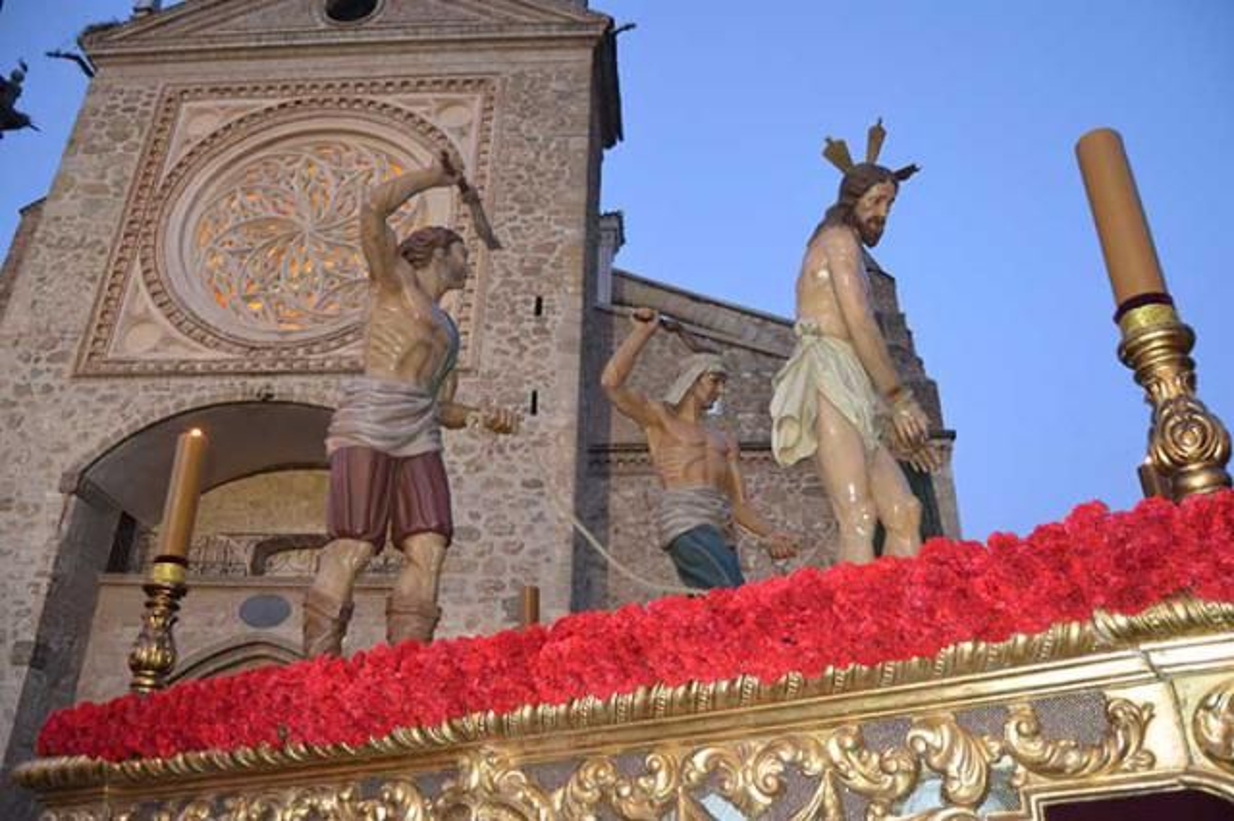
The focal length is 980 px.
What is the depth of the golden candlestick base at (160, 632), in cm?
283.0
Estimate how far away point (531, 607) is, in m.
3.83
